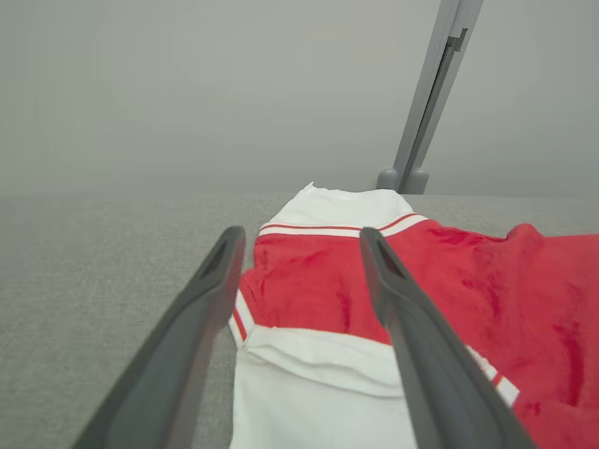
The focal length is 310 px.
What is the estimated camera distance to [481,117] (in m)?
0.570

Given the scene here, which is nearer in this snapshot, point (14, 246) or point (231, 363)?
point (231, 363)

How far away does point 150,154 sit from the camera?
595 millimetres

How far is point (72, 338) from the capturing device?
0.637ft

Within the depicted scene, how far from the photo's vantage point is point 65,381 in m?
0.173

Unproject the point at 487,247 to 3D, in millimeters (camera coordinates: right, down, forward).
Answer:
(162, 20, 255)

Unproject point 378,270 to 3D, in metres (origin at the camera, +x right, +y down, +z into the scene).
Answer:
(0.022, 0.013, 0.085)

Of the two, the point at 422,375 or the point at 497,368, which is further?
the point at 497,368

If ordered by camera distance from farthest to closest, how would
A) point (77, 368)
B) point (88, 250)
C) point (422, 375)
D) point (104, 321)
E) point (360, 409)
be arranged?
point (88, 250) → point (104, 321) → point (77, 368) → point (360, 409) → point (422, 375)

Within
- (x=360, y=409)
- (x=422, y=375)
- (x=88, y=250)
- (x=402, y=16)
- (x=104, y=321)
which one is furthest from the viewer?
(x=402, y=16)

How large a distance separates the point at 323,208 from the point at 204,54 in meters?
0.348

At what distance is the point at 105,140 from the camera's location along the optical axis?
56.8 centimetres

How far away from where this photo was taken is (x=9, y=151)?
0.577 metres

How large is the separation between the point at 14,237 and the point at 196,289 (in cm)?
29.5

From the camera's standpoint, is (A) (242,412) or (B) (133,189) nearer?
(A) (242,412)

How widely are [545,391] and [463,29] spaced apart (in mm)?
531

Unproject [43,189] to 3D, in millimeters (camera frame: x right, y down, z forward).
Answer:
(-535, -73, 641)

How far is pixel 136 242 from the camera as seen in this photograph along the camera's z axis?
26.7cm

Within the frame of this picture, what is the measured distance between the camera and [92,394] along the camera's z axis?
16.8cm

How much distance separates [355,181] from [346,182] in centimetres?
2.1

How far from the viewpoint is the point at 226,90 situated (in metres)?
0.519

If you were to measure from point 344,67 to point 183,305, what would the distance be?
1.715 ft
